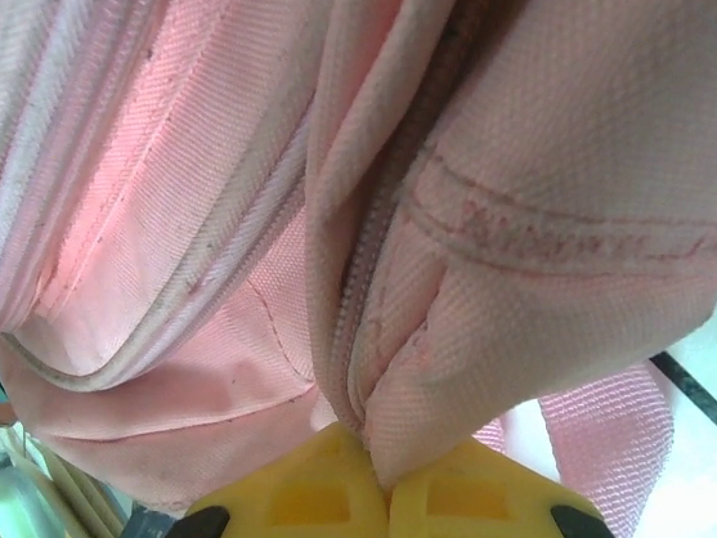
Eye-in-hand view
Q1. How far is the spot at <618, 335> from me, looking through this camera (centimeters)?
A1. 6.2 cm.

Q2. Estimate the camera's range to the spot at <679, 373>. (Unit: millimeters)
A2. 98 mm.

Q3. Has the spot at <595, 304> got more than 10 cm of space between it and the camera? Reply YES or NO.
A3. NO.

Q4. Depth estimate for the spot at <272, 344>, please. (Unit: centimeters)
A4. 12.7 cm.

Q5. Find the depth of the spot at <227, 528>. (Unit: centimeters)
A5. 6.0 cm.

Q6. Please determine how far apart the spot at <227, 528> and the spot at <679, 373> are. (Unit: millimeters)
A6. 88 mm.

